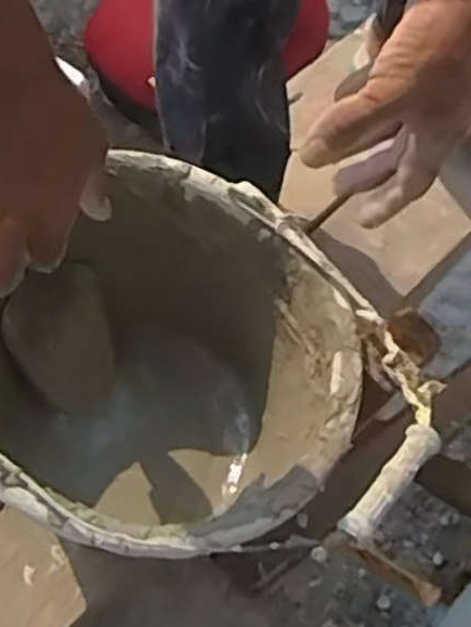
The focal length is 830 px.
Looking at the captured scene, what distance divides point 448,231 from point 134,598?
1.487 feet

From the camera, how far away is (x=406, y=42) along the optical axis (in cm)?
45.0

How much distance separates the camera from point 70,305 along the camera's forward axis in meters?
0.663

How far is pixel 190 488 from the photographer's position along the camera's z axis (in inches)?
26.94

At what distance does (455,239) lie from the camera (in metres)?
0.832

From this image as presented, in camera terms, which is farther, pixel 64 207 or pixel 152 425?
pixel 152 425

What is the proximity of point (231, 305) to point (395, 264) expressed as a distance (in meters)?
0.187

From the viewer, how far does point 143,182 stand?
614mm

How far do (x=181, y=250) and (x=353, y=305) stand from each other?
9.78 inches

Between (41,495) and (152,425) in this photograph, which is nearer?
(41,495)

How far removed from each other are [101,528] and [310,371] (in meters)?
0.185

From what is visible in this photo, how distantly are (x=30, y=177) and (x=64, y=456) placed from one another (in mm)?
291

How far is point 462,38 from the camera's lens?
43.8cm

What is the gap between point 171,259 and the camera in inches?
29.13

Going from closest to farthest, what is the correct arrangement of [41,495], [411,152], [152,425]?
1. [41,495]
2. [411,152]
3. [152,425]

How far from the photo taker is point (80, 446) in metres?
0.686

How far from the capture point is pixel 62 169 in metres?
0.482

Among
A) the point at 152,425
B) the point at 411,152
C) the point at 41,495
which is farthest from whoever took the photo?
the point at 152,425

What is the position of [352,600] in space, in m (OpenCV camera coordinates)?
(0.363, 0.898, 2.676)

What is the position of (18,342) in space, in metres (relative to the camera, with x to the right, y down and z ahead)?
(-0.169, 0.023, 0.637)

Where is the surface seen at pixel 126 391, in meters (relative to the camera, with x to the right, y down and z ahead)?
(-0.094, 0.067, 0.709)

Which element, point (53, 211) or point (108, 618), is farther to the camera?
point (108, 618)

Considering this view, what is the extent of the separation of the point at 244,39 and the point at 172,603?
0.482 metres
